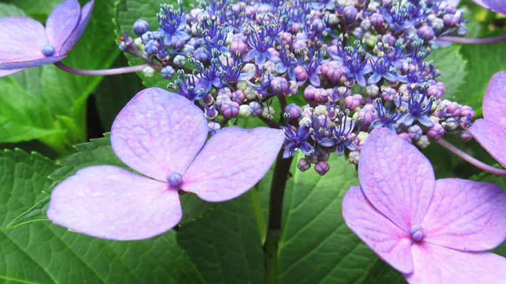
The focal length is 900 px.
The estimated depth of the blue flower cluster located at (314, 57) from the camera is 16.6 cm.
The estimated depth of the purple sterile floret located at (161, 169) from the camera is 14.8 cm.
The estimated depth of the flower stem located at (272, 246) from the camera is 18.0 cm.
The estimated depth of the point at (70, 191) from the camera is 14.2 cm.
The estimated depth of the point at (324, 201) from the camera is 21.4 cm.
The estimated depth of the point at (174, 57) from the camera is 17.1 cm.
